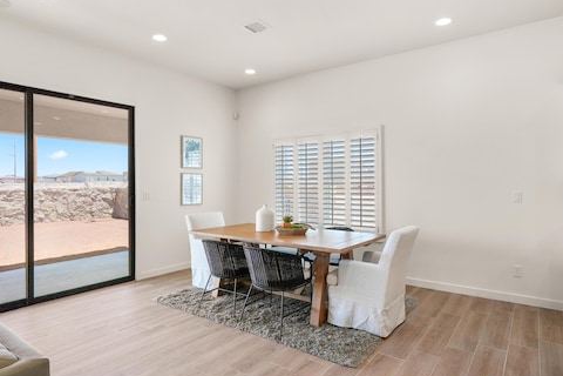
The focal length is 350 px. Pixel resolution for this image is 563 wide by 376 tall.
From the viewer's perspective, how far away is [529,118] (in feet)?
12.4

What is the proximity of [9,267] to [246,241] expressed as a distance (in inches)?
105

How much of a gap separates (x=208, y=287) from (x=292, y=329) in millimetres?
1499

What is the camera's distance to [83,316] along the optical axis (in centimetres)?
353

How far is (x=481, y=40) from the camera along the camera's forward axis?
4.04 meters

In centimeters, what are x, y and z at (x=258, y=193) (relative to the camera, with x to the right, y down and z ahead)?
(-39, 9, 606)

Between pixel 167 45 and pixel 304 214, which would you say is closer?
pixel 167 45

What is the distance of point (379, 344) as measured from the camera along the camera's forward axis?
113 inches

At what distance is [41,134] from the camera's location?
407 centimetres

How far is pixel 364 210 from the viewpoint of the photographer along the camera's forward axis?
4.83 m

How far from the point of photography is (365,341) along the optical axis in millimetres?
2907

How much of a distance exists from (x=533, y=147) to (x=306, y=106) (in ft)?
9.73

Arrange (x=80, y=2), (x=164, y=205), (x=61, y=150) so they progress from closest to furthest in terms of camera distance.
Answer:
(x=80, y=2) < (x=61, y=150) < (x=164, y=205)

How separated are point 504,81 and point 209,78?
13.4 ft

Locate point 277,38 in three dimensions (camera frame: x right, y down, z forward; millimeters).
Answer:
(-48, -1742, 4158)

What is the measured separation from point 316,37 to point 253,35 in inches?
28.2

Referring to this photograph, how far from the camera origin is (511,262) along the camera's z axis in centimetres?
387

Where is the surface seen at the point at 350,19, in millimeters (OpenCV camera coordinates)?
(704, -1725, 3660)

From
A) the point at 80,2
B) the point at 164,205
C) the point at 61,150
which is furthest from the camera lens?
the point at 164,205

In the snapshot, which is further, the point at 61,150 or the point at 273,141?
the point at 273,141

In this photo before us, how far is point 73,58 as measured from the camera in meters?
4.22

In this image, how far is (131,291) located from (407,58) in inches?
178

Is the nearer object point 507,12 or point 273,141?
point 507,12
